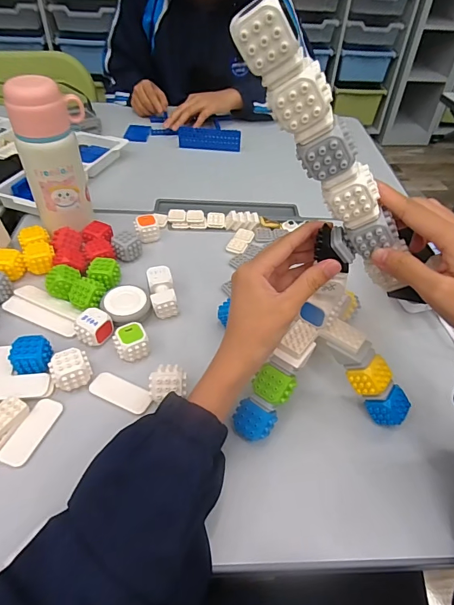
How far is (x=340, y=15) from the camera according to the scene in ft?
6.371

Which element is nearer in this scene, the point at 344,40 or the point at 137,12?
the point at 137,12

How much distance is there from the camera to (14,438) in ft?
1.265

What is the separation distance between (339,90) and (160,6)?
1.520m

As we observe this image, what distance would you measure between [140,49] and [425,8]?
1.697 meters

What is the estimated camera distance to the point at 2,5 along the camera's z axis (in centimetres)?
182.5

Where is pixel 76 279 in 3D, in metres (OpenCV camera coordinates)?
(-0.183, -0.029, 0.501)

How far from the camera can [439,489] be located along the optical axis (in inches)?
14.69

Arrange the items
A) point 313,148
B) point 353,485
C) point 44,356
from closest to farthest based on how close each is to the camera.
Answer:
point 313,148 < point 353,485 < point 44,356

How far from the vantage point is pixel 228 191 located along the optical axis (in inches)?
33.01

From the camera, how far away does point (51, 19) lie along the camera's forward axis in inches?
73.04

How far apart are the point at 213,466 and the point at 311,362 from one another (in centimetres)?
19.4

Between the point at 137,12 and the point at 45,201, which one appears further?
the point at 137,12

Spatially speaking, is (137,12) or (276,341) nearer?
(276,341)

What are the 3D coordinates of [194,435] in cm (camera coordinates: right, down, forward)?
(-2.4, 10.0, 30.4)

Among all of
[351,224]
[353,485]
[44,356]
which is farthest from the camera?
[44,356]

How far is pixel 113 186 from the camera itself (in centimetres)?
74.9

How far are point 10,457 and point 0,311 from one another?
19.6cm

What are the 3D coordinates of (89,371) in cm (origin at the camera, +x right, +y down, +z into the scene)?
(-14.2, 7.2, 42.7)

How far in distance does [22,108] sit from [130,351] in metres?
0.304

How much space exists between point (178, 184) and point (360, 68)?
6.041 feet

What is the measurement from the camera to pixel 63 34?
74.74 inches

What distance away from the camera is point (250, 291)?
1.083 ft
